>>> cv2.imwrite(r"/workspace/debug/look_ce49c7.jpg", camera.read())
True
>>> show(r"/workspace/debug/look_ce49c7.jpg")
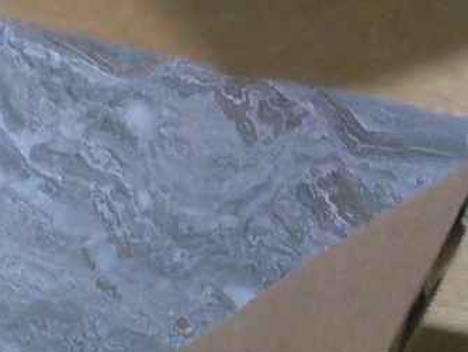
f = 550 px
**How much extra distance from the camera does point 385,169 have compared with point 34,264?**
About 3.6 inches

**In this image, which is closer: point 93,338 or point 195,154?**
Point 93,338

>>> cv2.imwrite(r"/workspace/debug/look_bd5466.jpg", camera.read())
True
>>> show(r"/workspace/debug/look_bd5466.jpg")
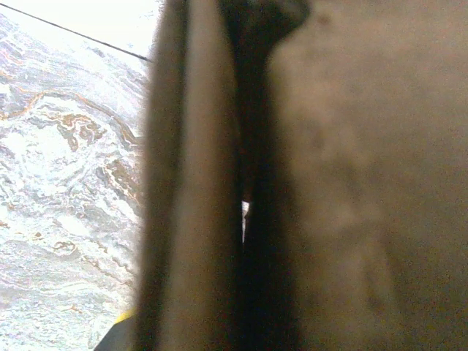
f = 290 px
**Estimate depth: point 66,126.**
About 13.9 inches

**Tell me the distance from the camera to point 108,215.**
About 14.2 inches

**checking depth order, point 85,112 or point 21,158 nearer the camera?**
Point 21,158

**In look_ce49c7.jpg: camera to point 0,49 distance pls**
About 10.9 inches

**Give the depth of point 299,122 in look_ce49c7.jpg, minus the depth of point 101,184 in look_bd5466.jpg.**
-1.9 inches

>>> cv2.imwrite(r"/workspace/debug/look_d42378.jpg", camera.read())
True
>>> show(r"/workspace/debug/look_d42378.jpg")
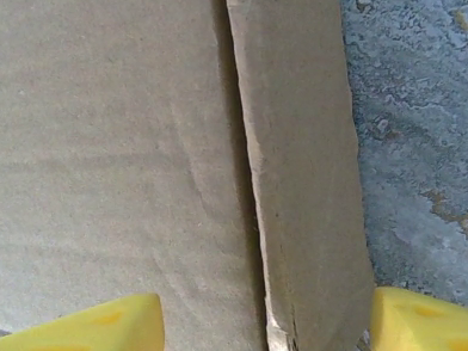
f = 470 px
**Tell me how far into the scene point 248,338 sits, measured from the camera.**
About 4.3 inches

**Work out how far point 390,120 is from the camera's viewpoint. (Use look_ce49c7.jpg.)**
About 13.4 inches

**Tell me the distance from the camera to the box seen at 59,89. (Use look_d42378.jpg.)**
About 5.6 inches

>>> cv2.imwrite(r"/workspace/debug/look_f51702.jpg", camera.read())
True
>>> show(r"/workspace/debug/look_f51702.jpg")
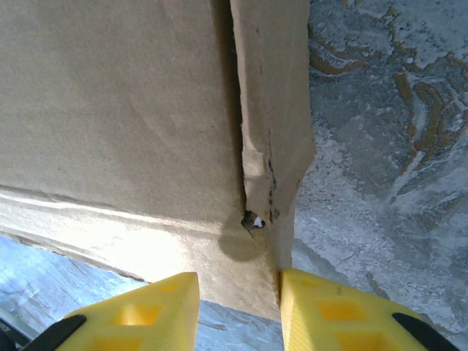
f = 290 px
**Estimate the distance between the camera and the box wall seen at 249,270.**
About 4.1 inches

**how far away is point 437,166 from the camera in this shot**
About 3.7 inches

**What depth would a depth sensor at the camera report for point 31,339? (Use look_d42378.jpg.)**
About 3.0 inches

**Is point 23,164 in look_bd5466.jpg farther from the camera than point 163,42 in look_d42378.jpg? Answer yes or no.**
Yes

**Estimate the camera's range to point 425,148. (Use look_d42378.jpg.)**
About 4.9 inches

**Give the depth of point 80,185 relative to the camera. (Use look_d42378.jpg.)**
About 5.7 inches

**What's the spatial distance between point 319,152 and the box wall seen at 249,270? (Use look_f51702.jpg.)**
About 2.1 inches

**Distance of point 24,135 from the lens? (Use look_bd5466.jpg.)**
About 12.8 inches

